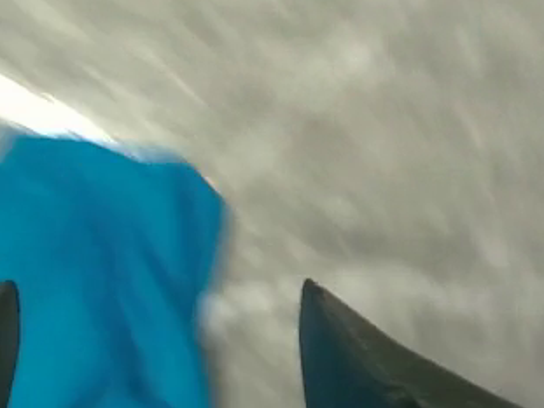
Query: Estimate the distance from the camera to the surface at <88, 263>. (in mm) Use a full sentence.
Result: The depth of the surface at <88, 263> is 276 mm.
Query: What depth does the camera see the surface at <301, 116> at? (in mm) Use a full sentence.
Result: The camera is separated from the surface at <301, 116> by 279 mm.
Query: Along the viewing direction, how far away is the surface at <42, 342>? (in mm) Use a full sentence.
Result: From the lens, the surface at <42, 342> is about 274 mm away.
